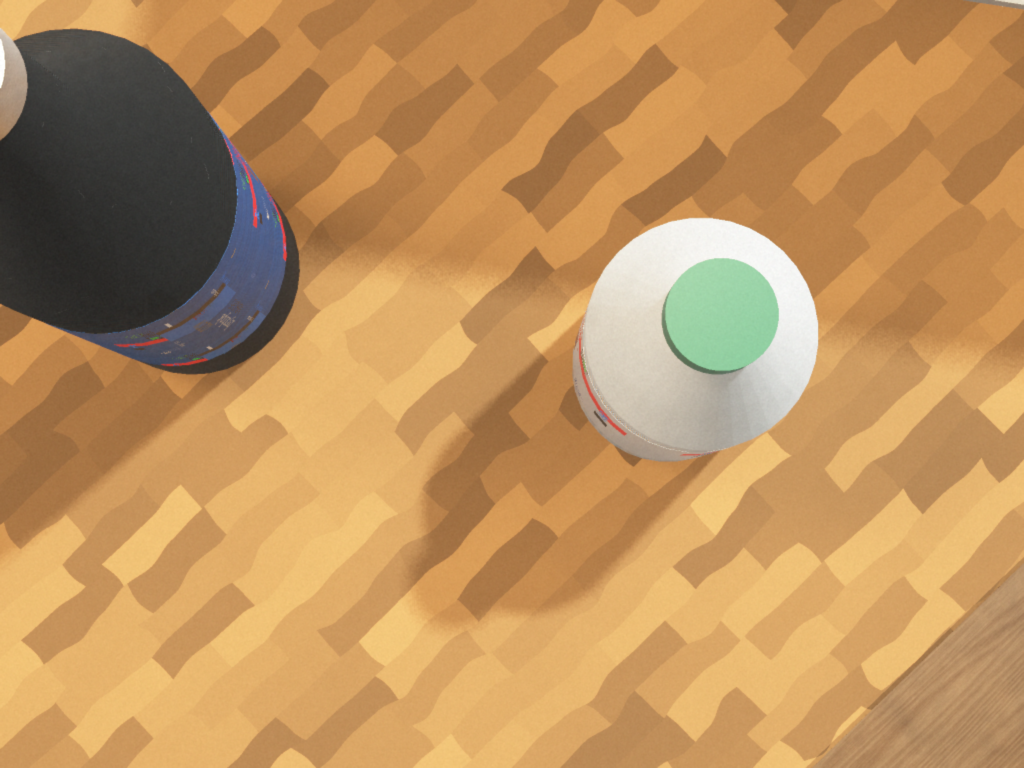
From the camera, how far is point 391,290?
0.66 meters

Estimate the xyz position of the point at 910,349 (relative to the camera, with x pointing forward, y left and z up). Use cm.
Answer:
(65.8, -14.2, 1.2)

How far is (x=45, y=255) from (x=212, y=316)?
10.8 centimetres

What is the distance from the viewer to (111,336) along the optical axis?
516 mm

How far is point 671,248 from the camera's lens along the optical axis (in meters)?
0.52

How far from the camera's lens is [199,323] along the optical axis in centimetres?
54.5

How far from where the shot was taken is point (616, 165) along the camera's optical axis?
0.66 metres

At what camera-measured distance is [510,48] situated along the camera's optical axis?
0.67m

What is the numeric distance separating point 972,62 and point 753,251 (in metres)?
0.19

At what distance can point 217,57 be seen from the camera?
66.5 centimetres

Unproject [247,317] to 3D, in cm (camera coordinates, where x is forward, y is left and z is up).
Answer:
(59.1, 8.5, 2.1)

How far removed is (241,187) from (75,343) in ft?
0.54

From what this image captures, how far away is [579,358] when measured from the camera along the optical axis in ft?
1.91

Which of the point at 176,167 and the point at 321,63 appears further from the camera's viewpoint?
the point at 321,63

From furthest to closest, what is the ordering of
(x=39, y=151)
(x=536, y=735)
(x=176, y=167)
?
(x=536, y=735) > (x=176, y=167) > (x=39, y=151)

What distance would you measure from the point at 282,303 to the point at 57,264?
0.625ft

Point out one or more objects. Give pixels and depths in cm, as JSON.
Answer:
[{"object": "bottle", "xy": [694, 341], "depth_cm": 48.4}]

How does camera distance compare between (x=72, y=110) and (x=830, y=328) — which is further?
(x=830, y=328)
